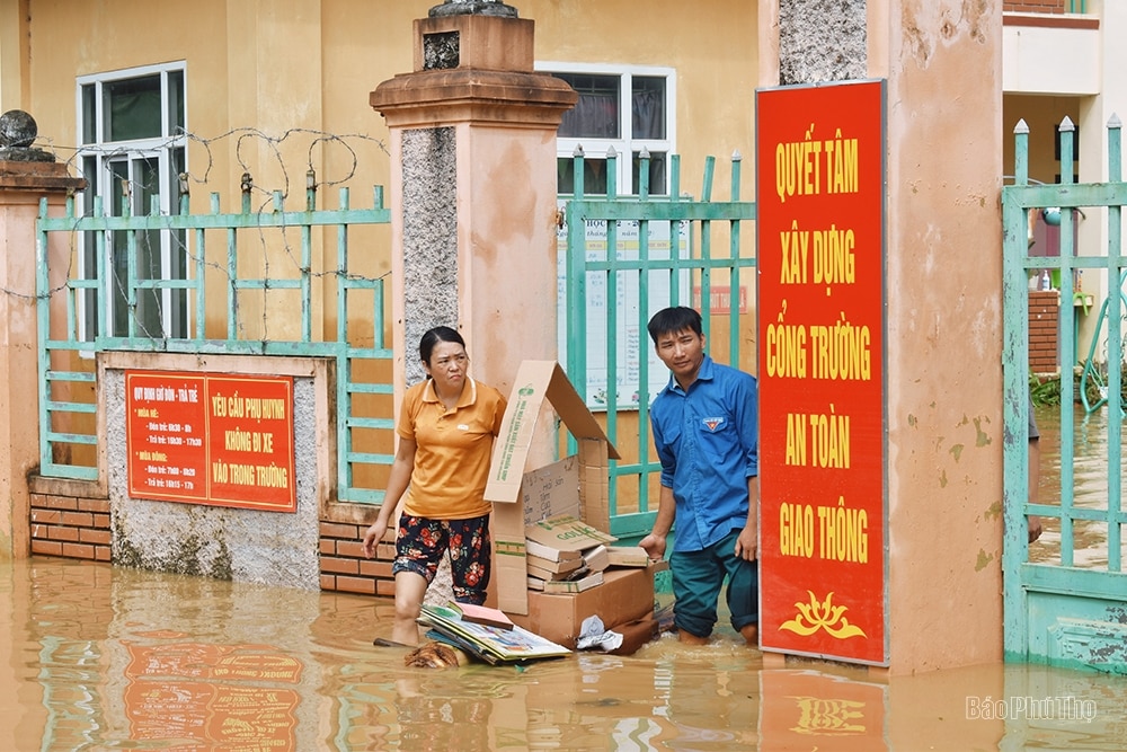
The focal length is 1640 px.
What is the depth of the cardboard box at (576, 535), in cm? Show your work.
Endpoints: (525, 537), (615, 538)
Real span ≈ 37.3 cm
Span in the image = √((615 − 525)² + (538 − 537)²) = 90 px
Depth = focal length × real span ÷ span in the image = 1640 × 37.3 ÷ 90 = 679.7 cm
